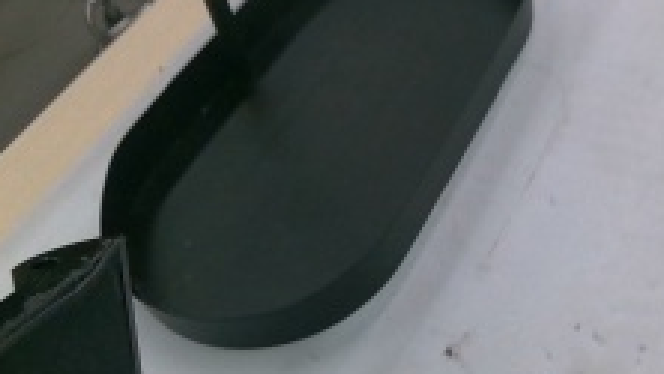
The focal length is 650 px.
Operator: Let me check the distance from the point at [521, 16] to the point at [174, 139].
[A] 19.6 centimeters
[B] 13.2 centimeters
[C] 8.8 centimeters
[D] 5.9 centimeters
Robot: A
Operator: what's the gap in depth from the point at [112, 339] to the point at [174, 139]
[A] 27.8 centimeters
[B] 13.1 centimeters
[C] 19.1 centimeters
[D] 40.5 centimeters
Robot: A
Operator: depth from camera for the point at [49, 97]
[A] 285.7 centimeters
[B] 160.9 centimeters
[C] 507.3 centimeters
Robot: B
